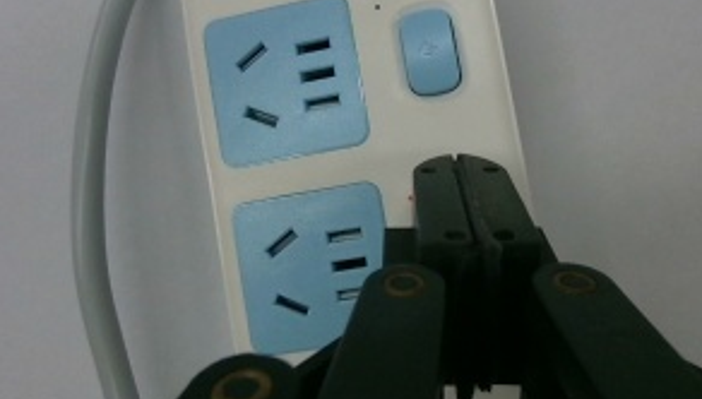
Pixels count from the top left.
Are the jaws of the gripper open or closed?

Closed, or very nearly so.

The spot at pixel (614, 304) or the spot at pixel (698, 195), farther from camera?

The spot at pixel (698, 195)

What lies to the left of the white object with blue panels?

A thick grey cable lies to the left of it.

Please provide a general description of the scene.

A white power strip with blue socket panels and a blue switch is seen on a plain, light grey surface. A thick grey cable curves along the left side of the view. A dark robotic gripper extends from the bottom and covers part of the strip.

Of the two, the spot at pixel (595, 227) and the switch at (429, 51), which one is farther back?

The spot at pixel (595, 227)

